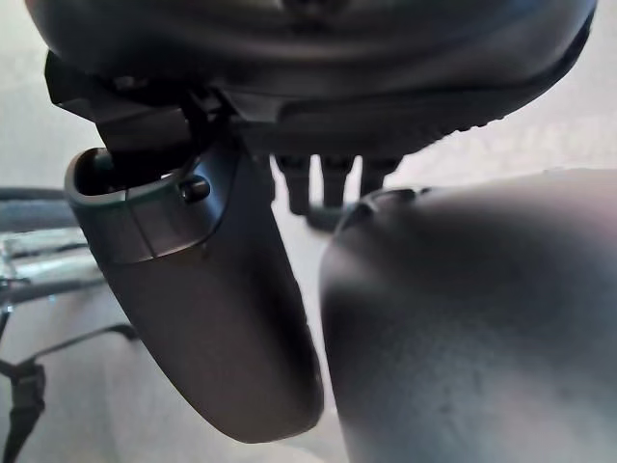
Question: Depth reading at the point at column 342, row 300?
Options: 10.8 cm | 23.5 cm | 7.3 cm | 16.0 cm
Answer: 7.3 cm

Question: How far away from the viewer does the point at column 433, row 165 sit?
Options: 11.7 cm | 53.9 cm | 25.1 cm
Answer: 53.9 cm

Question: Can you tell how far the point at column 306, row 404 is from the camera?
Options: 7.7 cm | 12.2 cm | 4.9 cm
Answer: 7.7 cm

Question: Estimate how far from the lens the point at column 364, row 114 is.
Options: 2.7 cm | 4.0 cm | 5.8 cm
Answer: 5.8 cm

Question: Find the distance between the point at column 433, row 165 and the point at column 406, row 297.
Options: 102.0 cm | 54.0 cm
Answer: 54.0 cm

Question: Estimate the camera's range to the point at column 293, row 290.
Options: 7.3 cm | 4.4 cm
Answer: 7.3 cm

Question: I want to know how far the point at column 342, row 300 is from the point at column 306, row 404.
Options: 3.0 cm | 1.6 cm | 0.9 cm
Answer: 3.0 cm

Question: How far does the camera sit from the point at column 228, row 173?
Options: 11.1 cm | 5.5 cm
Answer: 5.5 cm

